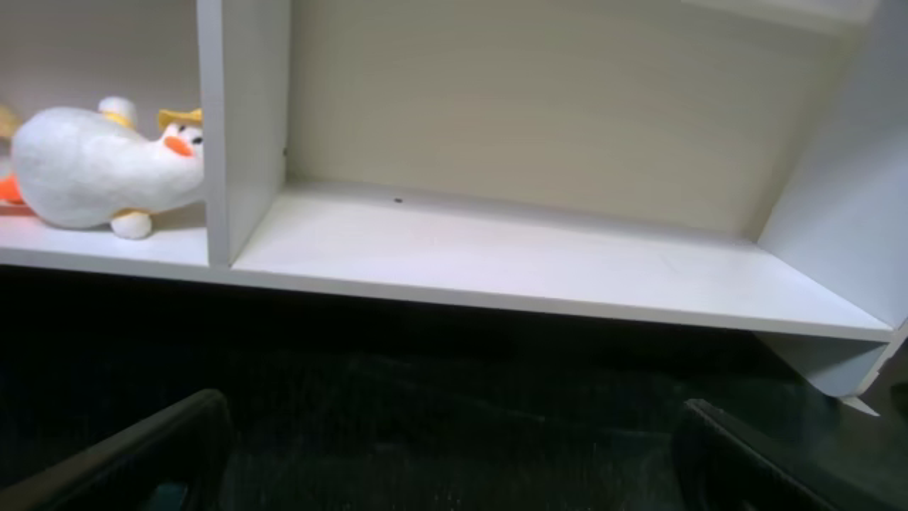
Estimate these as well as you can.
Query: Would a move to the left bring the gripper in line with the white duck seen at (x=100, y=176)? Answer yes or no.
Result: yes
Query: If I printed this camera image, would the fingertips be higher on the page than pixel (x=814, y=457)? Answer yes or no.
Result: yes
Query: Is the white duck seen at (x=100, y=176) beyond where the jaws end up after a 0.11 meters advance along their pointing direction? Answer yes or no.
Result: yes
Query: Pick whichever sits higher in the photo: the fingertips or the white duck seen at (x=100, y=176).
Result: the white duck seen at (x=100, y=176)
